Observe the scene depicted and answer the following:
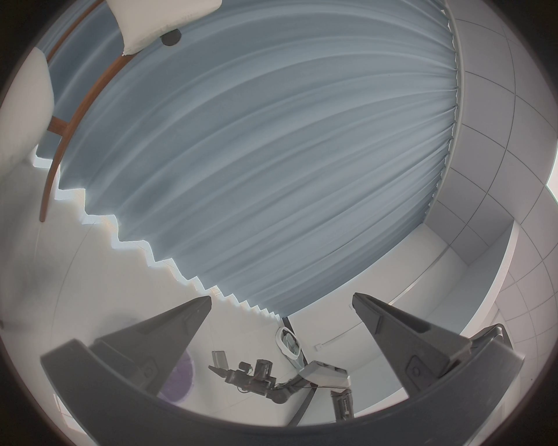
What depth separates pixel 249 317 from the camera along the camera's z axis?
1.295 meters

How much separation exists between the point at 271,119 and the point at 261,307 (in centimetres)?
155.9

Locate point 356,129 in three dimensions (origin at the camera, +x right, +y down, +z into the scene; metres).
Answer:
(0.379, -0.454, 0.607)

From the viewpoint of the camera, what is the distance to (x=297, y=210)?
773 mm

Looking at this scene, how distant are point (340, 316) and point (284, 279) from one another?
46.48 inches

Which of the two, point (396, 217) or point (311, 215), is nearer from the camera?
point (311, 215)

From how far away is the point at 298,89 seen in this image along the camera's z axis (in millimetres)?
434

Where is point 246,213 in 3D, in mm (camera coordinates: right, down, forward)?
(-153, -47, 716)

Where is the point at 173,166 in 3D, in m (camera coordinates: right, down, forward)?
(-0.370, -0.200, 0.446)

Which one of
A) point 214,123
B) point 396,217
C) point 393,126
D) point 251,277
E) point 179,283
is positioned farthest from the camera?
point 396,217

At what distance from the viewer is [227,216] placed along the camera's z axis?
627 millimetres

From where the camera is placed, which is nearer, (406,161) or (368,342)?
(406,161)

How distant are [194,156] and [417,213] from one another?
2375 millimetres

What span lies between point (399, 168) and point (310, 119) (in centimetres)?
84.6

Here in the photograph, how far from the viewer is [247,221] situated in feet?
2.433

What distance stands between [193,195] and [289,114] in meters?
0.488

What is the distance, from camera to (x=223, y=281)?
99.8 centimetres

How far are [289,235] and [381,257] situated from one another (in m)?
1.781

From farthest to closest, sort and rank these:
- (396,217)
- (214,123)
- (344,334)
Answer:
(344,334) → (396,217) → (214,123)

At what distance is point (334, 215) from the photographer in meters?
0.910

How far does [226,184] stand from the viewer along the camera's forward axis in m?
0.591

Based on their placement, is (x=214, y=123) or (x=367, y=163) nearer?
(x=214, y=123)

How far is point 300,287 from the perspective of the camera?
140.3cm
